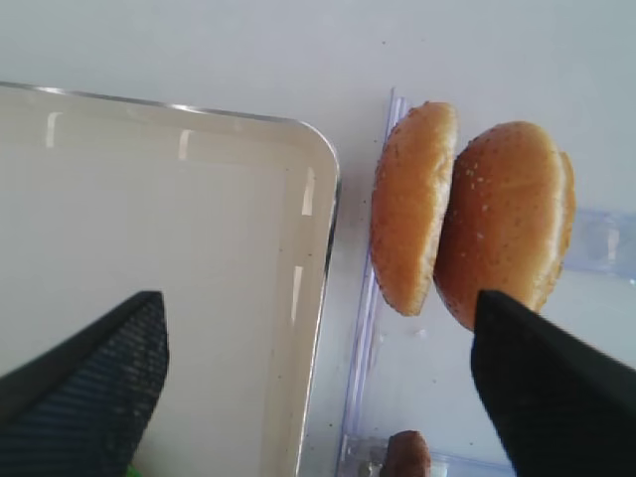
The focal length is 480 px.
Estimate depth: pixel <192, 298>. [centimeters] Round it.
28 cm
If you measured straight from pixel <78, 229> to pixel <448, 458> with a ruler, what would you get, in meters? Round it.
0.25 m
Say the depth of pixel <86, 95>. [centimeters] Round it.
27 cm
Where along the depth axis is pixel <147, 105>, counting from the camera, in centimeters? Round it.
27 cm
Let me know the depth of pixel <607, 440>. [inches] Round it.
3 in
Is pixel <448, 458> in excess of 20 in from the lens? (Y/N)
N
